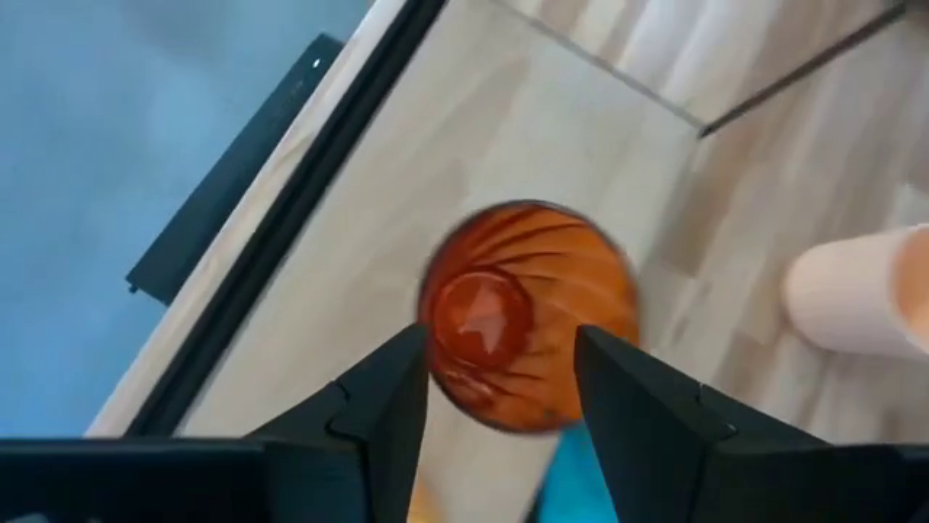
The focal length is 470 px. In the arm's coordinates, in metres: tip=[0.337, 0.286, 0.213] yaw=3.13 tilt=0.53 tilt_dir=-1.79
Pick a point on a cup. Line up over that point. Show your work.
Cup: at (857, 284)
Where the gripper would land: (474, 347)
Error right in the picture ≈ 0.263 m
Error up in the picture ≈ 0.038 m
Picture right, in the arm's axes = (cos(yaw), sin(yaw)) = (cos(3.13), sin(3.13)) = (-1.000, 0.012)
Picture up, in the arm's axes = (-sin(yaw), cos(yaw)) = (-0.012, -1.000)
Move = error right * picture right + error up * picture up = 0.263 * (-1.000, 0.012) + 0.038 * (-0.012, -1.000) = (-0.263, -0.035) m
New position = tip + move = (0.337, 0.286) + (-0.263, -0.035) = (0.074, 0.251) m
Length of the move = sqrt((-0.263)^2 + (-0.035)^2) = 0.265 m
Lined up already (within 0.02 m)? 0.265 >= 0.02, so no
